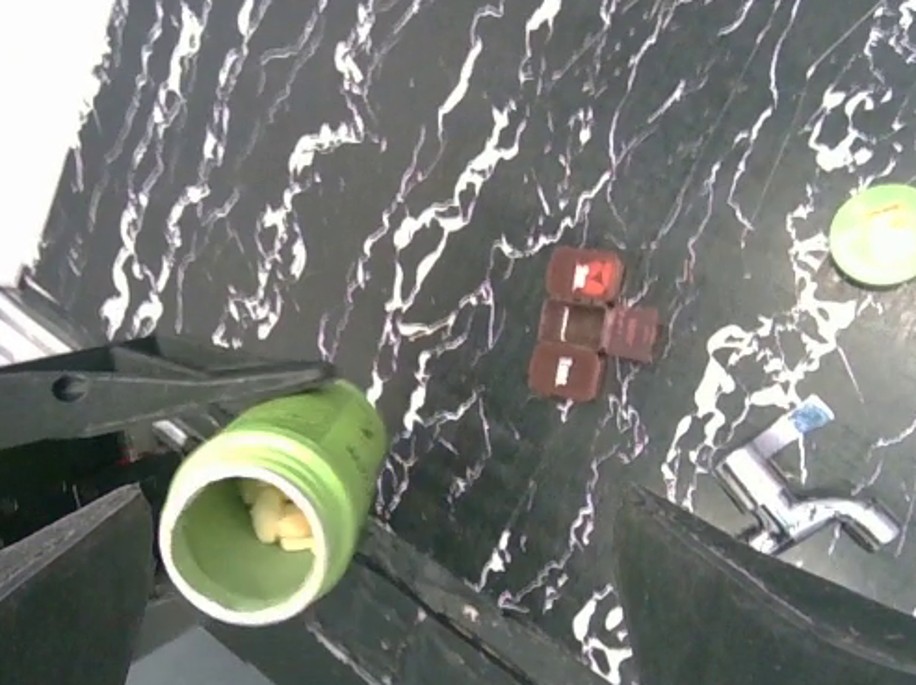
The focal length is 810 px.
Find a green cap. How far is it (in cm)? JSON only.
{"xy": [890, 225], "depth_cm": 38.8}
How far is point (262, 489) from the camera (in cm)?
22.1
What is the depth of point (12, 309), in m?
0.753
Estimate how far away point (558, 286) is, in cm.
46.8
